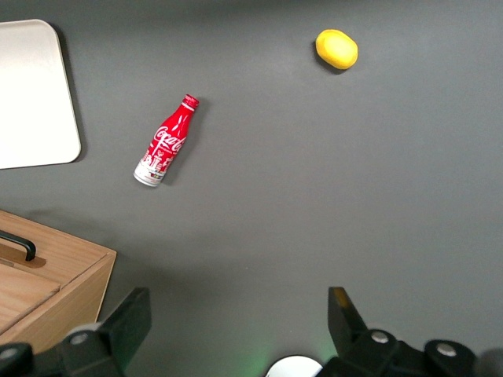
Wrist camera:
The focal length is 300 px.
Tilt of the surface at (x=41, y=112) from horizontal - 0 deg
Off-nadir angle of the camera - 11 deg
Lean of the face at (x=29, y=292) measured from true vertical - 4 deg
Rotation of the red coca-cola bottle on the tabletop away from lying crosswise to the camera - 56 deg
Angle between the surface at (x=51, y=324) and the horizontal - 90 deg
